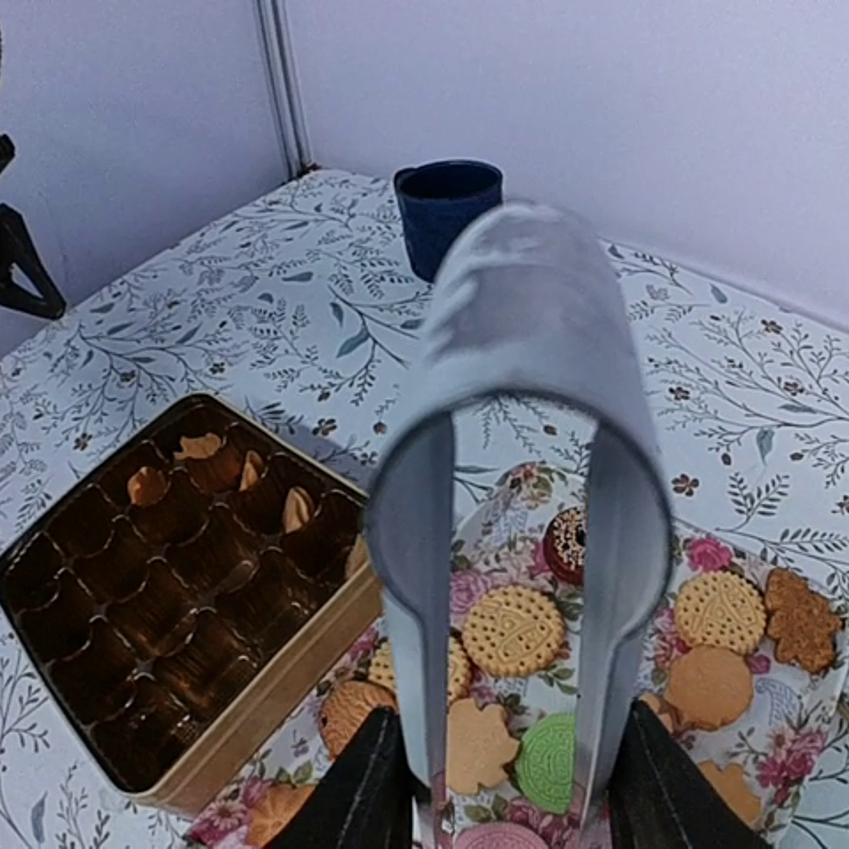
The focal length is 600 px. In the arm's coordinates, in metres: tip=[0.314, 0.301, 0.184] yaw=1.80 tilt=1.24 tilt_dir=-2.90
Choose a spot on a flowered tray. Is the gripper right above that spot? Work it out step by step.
Flowered tray: at (775, 741)
Where the gripper would land: (525, 836)
Error right in the picture ≈ 0.117 m
Error up in the picture ≈ 0.032 m
Picture right, in the arm's axes = (cos(yaw), sin(yaw)) = (cos(1.80), sin(1.80)) = (-0.227, 0.974)
Picture up, in the arm's axes = (-sin(yaw), cos(yaw)) = (-0.974, -0.227)
Move = error right * picture right + error up * picture up = 0.117 * (-0.227, 0.974) + 0.032 * (-0.974, -0.227) = (-0.058, 0.107) m
Goal = tip + move = (0.314, 0.301) + (-0.058, 0.107) = (0.256, 0.408) m
Length of the move = sqrt((-0.058)^2 + 0.107^2) = 0.122 m
Lined up (within 0.02 m)? 0.122 >= 0.02, so no
